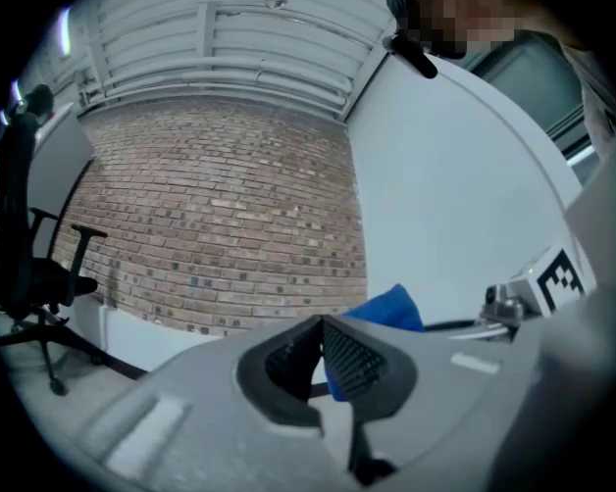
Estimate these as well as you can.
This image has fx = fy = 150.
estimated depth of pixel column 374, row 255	908 millimeters
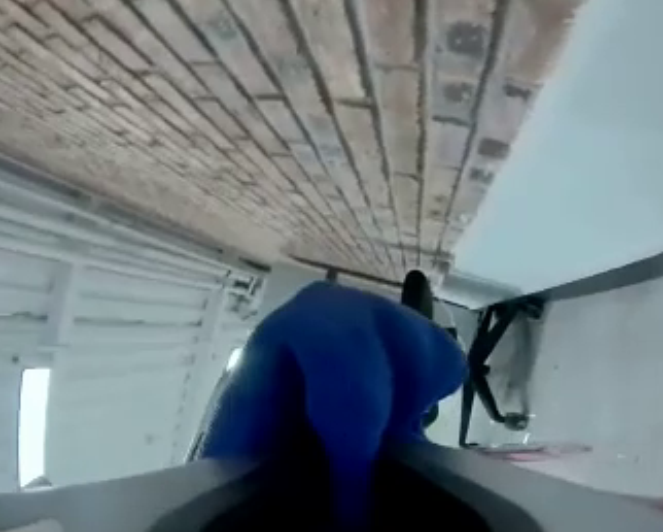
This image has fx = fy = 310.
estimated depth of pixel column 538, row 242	503 millimeters
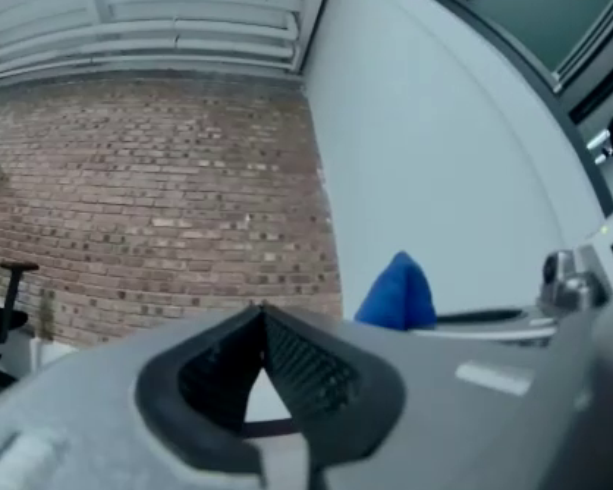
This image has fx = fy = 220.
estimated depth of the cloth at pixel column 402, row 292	173 millimeters
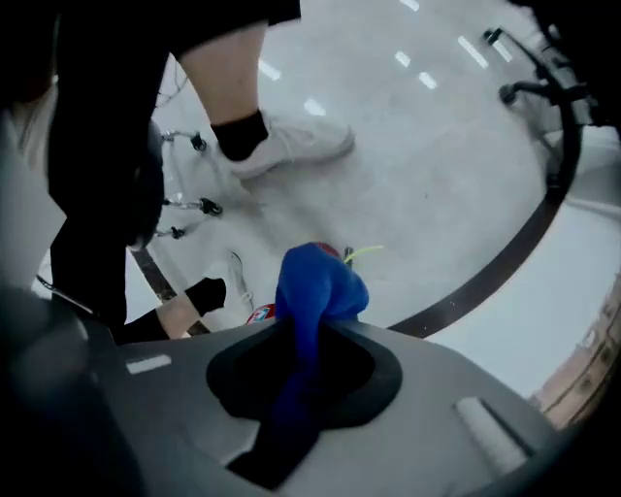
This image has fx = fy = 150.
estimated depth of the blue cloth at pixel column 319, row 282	98 millimeters
